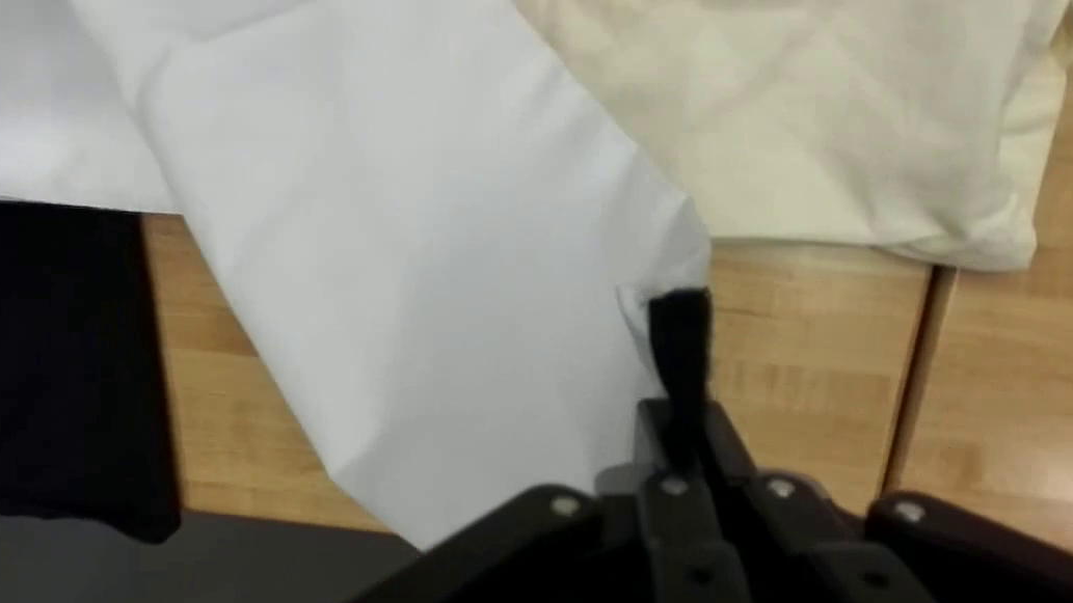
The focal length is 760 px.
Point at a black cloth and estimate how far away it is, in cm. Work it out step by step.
Position in the image: (21, 354)
Endpoints: (33, 203), (33, 516)
Size in the image = 516 - 203 = 313 px
True size ≈ 18.0 cm
Depth = focal length · true size / size in the image = 760 · 18.0 / 313 = 43.7 cm
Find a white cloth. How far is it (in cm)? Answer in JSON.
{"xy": [446, 261], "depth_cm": 18.3}
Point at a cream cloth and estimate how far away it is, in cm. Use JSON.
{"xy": [851, 136], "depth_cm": 35.2}
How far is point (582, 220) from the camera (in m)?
0.171
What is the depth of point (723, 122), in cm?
35.7
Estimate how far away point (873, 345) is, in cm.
38.2
